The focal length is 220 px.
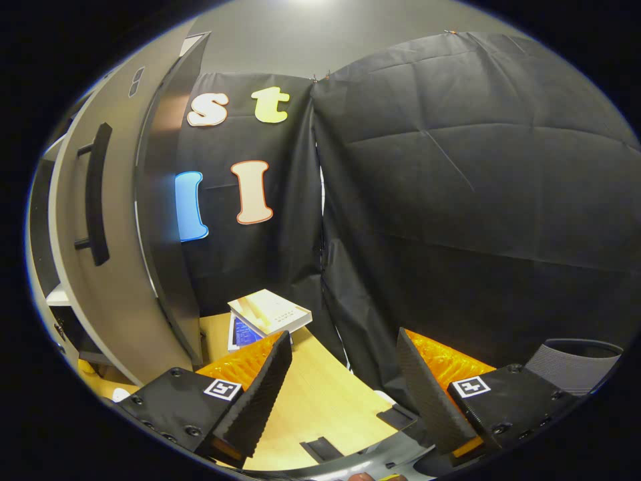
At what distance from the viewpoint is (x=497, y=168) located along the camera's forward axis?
35.7 cm

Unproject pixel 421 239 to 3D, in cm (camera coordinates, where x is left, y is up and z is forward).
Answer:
(-30.3, 0.5, 59.2)

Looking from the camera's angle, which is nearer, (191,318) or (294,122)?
(191,318)

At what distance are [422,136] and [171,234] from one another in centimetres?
76.6

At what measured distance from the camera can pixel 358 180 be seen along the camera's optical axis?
76.1cm

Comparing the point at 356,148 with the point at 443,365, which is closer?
the point at 443,365

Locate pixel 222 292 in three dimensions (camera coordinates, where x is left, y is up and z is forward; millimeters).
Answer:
(442, -259, 863)

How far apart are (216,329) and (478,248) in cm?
91.2

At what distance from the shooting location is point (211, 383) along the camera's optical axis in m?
0.064

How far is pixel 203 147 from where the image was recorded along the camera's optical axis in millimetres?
726

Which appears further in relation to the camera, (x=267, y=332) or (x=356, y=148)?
(x=356, y=148)

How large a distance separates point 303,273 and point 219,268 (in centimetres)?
39.8

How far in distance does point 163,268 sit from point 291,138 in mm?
857

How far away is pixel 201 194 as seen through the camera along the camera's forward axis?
0.762m

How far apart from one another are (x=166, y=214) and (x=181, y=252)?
185mm

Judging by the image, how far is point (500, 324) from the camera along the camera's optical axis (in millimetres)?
399

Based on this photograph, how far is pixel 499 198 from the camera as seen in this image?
37.4 centimetres

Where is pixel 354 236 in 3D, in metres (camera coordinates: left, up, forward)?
(-0.135, 0.017, 0.850)

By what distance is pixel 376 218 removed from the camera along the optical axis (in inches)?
28.93

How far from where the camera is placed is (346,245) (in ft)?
3.045

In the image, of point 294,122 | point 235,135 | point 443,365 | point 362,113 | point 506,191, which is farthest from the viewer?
point 294,122

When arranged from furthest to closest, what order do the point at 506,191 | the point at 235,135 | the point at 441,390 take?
the point at 235,135 > the point at 506,191 > the point at 441,390

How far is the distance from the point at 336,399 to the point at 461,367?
1.636 feet
